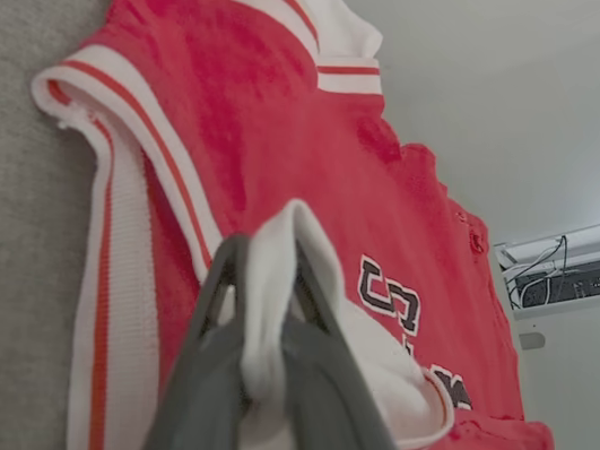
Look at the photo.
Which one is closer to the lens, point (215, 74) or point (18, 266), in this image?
Point (18, 266) is nearer.
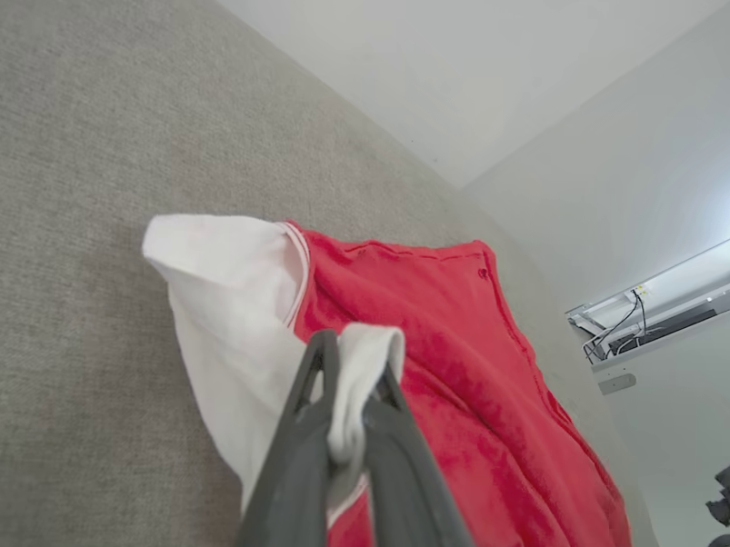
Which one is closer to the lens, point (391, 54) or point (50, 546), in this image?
Point (50, 546) is nearer.
